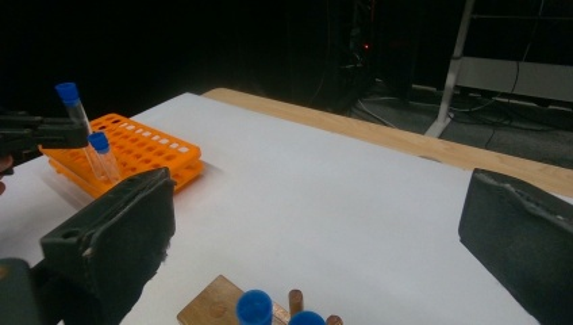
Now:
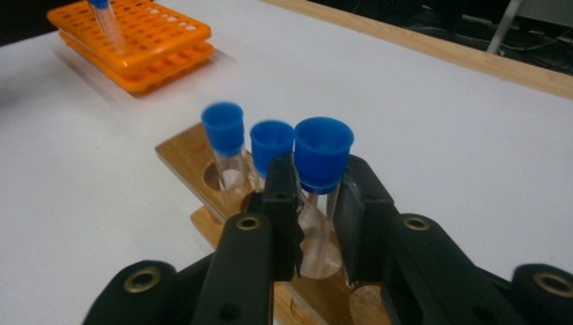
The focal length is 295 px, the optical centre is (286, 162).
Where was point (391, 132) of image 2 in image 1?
[379, 235]
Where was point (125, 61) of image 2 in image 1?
hidden
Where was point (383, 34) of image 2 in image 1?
[352, 130]
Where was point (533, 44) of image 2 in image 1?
[474, 104]
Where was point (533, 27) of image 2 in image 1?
[471, 91]
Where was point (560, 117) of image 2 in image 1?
hidden
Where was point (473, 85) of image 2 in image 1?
[441, 178]
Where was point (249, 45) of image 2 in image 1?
[234, 154]
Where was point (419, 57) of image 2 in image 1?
[389, 153]
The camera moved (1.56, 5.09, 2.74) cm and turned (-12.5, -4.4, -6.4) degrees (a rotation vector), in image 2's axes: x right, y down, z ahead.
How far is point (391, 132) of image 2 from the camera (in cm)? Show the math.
Match in image 1: (379, 235)
Lens distortion: small
Corrected for the turn = (379, 235) rotated by (12.5, 4.4, 6.4) degrees = (396, 181)
Parallax in y = 181 - 132 = 49 px
Pixels from centre = 181 - 162 = 19 px
Depth = (focal length * move down - pixels from centre * move ahead) / parallax = (295 * 5.09 - 19 * 2.74) / 49 = (1501.55 - 52.06) / 49 = 1449.49 / 49 = 29.6 cm
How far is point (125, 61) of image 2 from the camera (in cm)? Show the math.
Match in image 1: hidden, so can't triangulate
Estimated depth ≈ 31.2 cm
